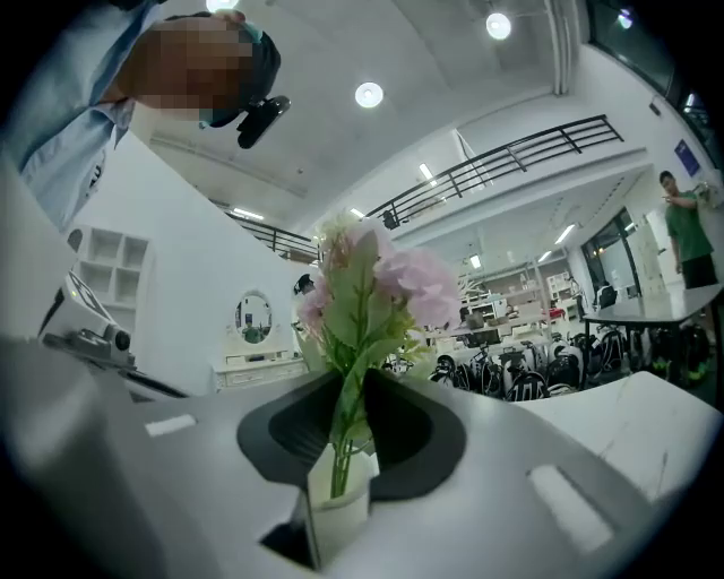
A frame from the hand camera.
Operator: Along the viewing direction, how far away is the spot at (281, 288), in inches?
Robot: 85.5 inches
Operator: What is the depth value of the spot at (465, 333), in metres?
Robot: 2.316 metres
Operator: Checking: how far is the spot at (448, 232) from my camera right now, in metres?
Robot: 2.600 metres
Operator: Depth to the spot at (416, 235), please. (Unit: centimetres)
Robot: 294.3 centimetres
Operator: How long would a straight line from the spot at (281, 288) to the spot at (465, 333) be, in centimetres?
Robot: 276.6 centimetres
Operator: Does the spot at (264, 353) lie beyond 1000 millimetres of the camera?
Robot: yep
